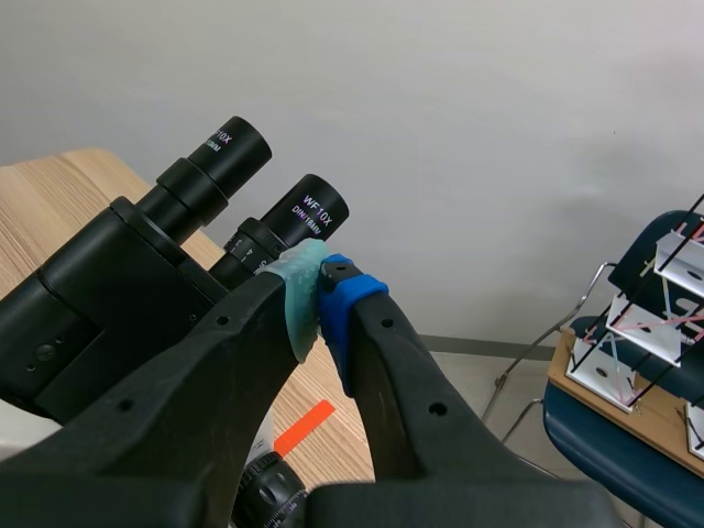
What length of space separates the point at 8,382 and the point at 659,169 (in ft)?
4.343

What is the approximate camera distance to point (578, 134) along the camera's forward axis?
40.55 inches

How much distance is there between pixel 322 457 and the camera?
47.1 centimetres

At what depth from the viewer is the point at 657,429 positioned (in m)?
0.950

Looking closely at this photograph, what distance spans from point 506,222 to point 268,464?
3.431ft

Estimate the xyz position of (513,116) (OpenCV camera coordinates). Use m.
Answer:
(0.360, -0.341, 1.001)

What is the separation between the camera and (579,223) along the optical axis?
1.200m

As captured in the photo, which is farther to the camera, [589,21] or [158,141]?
[158,141]

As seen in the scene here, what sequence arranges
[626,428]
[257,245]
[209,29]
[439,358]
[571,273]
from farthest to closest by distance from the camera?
[439,358] → [571,273] → [626,428] → [209,29] → [257,245]

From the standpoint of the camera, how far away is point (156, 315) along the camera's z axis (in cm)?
15.8

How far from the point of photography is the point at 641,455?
927 millimetres

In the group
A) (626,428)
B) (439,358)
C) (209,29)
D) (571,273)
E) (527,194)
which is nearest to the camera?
(209,29)

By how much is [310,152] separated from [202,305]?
92.8 cm

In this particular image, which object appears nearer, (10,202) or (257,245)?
(257,245)

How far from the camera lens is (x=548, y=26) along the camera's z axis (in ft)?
2.852

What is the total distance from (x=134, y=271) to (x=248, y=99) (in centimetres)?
89.2

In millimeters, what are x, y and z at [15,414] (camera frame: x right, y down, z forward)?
(-109, 49, 135)

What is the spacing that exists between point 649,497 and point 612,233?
0.675 m

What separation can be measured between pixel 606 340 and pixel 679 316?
0.168 meters

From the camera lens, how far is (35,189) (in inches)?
26.85

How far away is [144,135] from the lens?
3.250ft

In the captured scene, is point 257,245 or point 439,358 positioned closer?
point 257,245

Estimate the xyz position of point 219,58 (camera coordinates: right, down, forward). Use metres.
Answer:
(-0.290, -0.421, 0.885)
